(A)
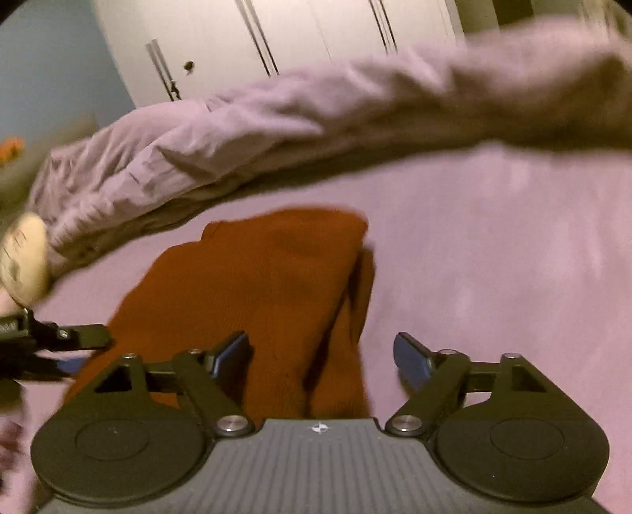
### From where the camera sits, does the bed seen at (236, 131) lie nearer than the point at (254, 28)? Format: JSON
{"estimate": true}

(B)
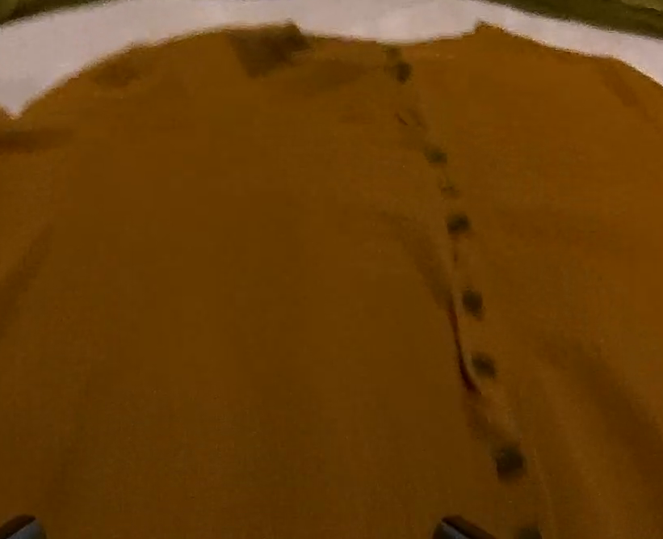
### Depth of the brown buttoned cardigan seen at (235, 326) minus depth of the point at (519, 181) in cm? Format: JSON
{"estimate_cm": -7.8}

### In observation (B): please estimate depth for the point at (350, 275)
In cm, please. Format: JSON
{"estimate_cm": 24.5}

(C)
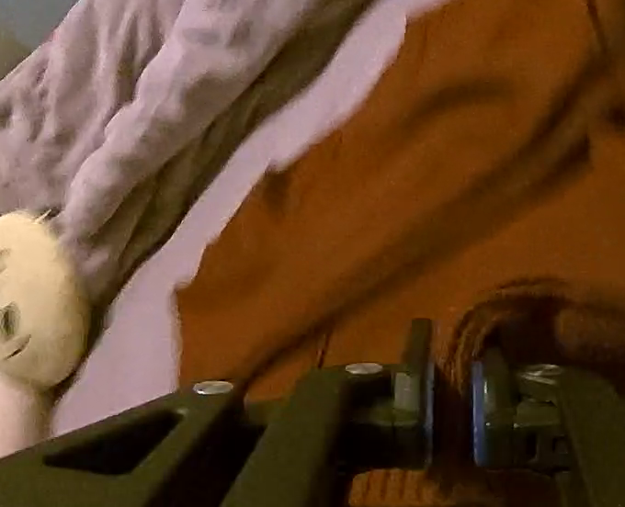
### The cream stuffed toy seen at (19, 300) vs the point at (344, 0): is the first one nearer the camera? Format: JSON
{"estimate": false}

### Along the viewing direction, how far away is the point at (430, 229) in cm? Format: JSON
{"estimate_cm": 33.2}

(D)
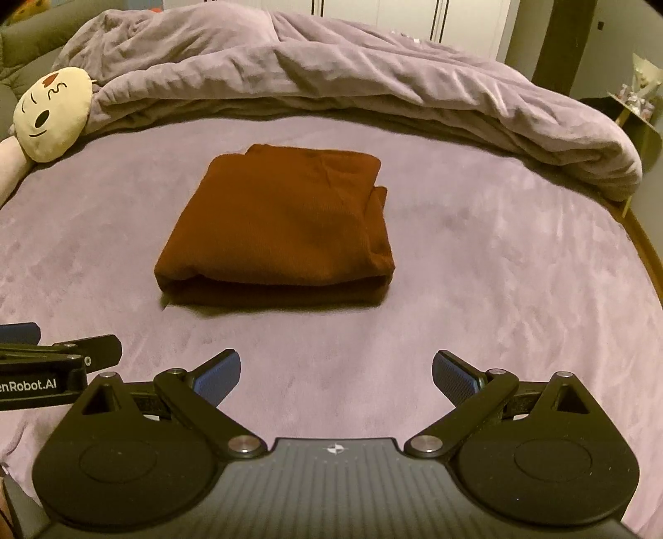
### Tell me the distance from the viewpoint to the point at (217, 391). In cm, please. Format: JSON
{"estimate_cm": 10.1}

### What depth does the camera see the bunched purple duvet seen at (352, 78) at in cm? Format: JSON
{"estimate_cm": 49.7}

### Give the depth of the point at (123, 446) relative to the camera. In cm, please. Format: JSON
{"estimate_cm": 4.7}

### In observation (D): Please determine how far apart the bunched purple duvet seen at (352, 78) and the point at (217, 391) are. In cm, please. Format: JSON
{"estimate_cm": 58.6}

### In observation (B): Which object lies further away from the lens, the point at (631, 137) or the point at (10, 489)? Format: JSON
{"estimate": "point at (631, 137)"}

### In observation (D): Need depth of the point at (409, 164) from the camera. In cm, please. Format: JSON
{"estimate_cm": 47.0}

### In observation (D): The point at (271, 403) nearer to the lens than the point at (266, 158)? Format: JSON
{"estimate": true}

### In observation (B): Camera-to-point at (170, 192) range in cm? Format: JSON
{"estimate_cm": 29.1}

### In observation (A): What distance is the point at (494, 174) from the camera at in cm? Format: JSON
{"estimate_cm": 25.9}

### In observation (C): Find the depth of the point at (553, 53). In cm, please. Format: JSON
{"estimate_cm": 31.0}

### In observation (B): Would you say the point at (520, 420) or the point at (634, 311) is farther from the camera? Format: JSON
{"estimate": "point at (634, 311)"}

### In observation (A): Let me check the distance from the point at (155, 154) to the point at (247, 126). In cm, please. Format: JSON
{"estimate_cm": 21.2}

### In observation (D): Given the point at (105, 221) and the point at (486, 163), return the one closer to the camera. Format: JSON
{"estimate": "point at (105, 221)"}

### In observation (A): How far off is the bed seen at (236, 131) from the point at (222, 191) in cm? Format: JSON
{"estimate_cm": 12.8}

